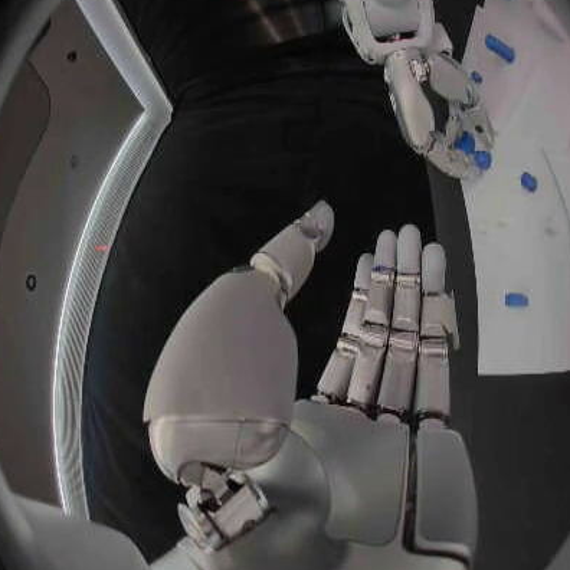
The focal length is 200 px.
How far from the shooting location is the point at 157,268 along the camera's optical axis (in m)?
0.855

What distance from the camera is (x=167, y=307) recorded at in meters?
0.774

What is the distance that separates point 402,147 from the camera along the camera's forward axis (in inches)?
29.44

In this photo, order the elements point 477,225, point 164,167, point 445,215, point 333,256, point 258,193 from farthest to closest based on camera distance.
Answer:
point 164,167 > point 258,193 > point 333,256 > point 445,215 > point 477,225

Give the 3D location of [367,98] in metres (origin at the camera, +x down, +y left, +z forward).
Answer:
(-0.925, -0.481, 0.924)

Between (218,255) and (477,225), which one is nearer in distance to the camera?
(477,225)

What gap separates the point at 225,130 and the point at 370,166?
90.1cm

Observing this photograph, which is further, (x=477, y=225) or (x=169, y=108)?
(x=169, y=108)

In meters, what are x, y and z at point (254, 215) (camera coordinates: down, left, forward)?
(-0.234, 0.132, 0.804)

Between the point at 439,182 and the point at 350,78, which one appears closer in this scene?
the point at 439,182

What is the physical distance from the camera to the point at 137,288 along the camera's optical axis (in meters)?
0.851

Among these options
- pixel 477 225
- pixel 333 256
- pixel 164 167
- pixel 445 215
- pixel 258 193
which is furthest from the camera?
pixel 164 167

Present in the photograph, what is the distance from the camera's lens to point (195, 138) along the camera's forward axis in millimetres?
1140

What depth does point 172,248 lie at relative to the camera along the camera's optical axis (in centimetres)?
86.8

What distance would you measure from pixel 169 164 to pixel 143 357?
99.6cm

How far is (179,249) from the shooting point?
0.852 metres

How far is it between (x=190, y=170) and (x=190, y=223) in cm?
35.2

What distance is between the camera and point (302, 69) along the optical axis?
1107mm

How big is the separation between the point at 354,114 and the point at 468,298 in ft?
3.421

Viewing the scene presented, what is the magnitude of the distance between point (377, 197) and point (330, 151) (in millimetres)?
304

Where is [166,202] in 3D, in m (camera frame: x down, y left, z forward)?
(-0.381, 0.694, 0.992)

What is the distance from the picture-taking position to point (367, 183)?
2.395ft

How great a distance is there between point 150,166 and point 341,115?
53.83 inches
